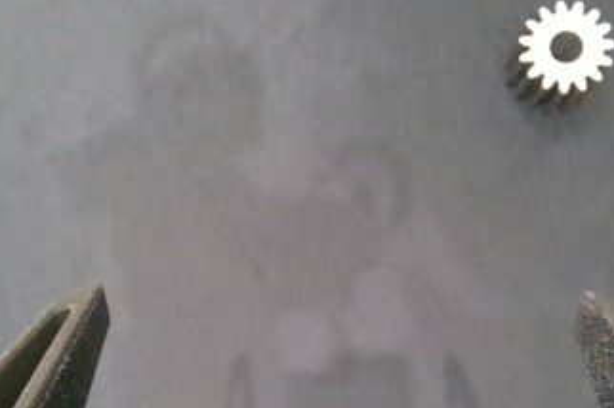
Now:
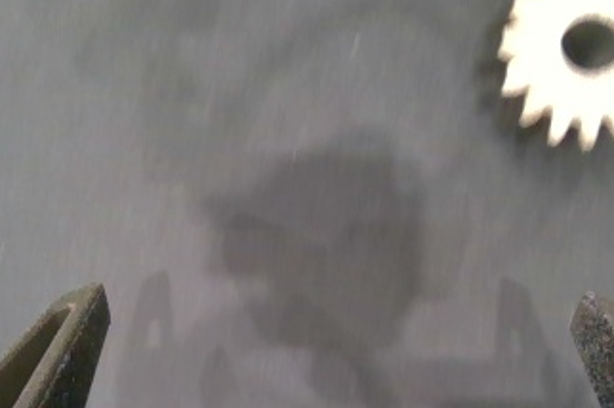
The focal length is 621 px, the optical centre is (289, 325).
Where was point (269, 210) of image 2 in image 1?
[381, 129]
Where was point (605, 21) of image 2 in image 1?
[573, 36]
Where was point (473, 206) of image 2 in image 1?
[499, 141]
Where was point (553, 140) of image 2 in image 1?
[543, 91]
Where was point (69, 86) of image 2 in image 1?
[283, 51]
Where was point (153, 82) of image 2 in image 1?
[328, 54]
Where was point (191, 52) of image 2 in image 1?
[352, 41]
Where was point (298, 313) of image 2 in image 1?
[389, 190]
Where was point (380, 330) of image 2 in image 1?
[437, 207]
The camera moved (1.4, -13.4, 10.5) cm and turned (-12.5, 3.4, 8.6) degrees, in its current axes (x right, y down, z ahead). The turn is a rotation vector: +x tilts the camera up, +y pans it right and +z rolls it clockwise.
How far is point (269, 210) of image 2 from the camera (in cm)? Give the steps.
Same point in image 1: (381, 129)
Lens distortion: small
Without the rotation = (381, 129) rotated by (12.5, -3.4, -8.6) degrees = (307, -42)
Shift in y = -42 - 210 = -252 px
Pixels from centre = -42 - 325 = -367 px
Depth = (focal length * move down - pixels from centre * move ahead) / shift = (621 * (-13.4) - (-367) * 10.5) / (-252) = (-8321.4 - (-3853.5)) / (-252) = -4467.9 / (-252) = 17.7 cm
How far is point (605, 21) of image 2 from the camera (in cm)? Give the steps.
Same point in image 1: (573, 36)
Lens distortion: small
Without the rotation = (573, 36) rotated by (12.5, -3.4, -8.6) degrees = (505, -184)
Shift in y = -184 - 21 = -205 px
Pixels from centre = -184 - 325 = -509 px
Depth = (focal length * move down - pixels from centre * move ahead) / shift = (621 * (-13.4) - (-509) * 10.5) / (-205) = (-8321.4 - (-5344.5)) / (-205) = -2976.9 / (-205) = 14.5 cm
